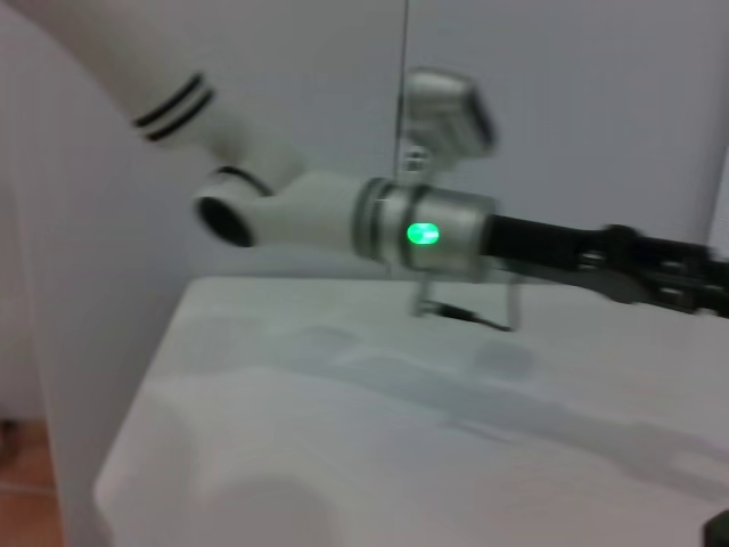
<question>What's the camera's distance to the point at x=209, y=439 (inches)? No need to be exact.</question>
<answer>19 inches</answer>
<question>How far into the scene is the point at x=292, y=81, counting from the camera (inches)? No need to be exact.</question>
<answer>28 inches</answer>
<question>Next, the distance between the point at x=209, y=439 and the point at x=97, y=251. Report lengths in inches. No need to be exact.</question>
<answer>14 inches</answer>
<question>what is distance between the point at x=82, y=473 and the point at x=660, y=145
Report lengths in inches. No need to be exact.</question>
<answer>30 inches</answer>
